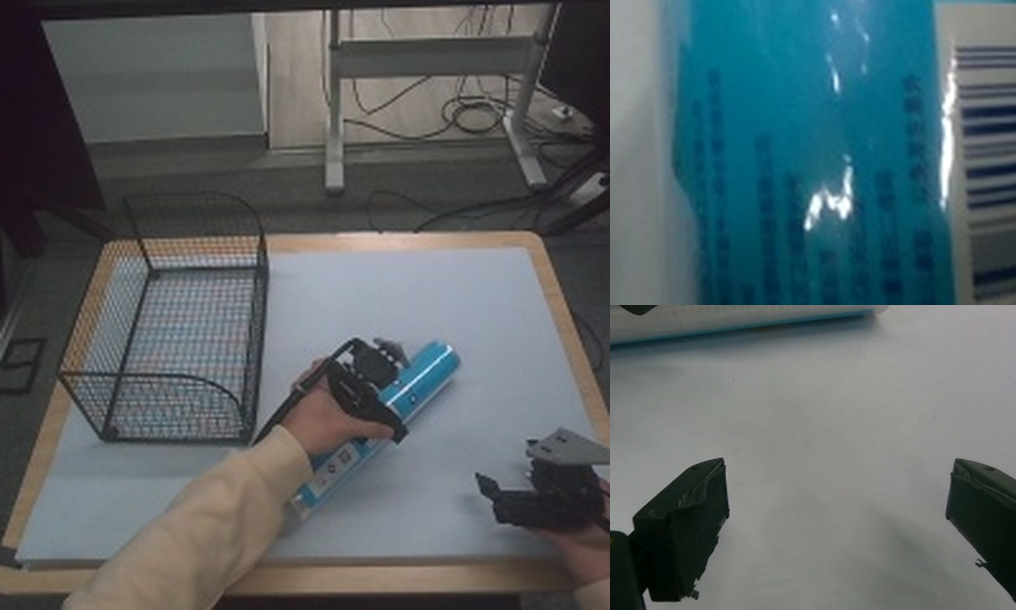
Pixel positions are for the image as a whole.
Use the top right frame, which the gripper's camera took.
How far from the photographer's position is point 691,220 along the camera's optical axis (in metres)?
0.085

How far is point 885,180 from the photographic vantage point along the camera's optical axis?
0.075m

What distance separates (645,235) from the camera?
0.431 ft

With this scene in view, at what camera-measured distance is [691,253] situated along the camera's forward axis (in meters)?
0.085

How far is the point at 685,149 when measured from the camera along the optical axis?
0.085 m

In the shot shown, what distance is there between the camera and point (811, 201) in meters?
0.076

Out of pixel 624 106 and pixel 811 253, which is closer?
pixel 811 253

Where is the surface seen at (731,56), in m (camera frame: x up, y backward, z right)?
(0.012, -0.079, -0.010)

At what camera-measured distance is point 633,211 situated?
0.430 feet

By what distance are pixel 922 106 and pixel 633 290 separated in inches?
3.15

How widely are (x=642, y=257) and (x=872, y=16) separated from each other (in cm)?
7.8

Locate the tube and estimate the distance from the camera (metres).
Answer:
(857, 29), 0.075 metres

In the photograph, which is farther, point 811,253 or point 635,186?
point 635,186

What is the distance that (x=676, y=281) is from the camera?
8.9 cm

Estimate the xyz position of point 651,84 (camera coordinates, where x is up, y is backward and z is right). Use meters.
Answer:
(0.014, -0.131, -0.032)

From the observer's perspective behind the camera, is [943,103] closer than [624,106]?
Yes
